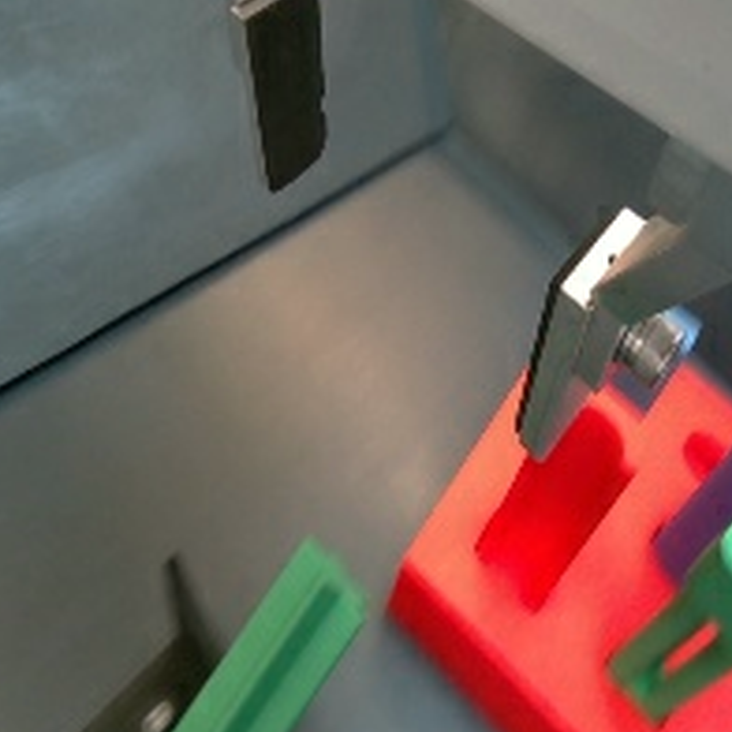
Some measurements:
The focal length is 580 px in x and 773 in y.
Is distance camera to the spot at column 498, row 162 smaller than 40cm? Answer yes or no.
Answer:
No
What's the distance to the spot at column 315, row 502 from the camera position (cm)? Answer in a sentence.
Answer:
Measured from the camera, the spot at column 315, row 502 is 36.7cm away.
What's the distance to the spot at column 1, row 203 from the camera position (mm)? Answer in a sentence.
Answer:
From where the picture was taken, the spot at column 1, row 203 is about 364mm away.
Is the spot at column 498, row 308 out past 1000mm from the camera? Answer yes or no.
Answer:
No
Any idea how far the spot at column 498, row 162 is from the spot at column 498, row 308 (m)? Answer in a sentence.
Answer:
The segment joining the spot at column 498, row 162 and the spot at column 498, row 308 has a length of 0.142m.
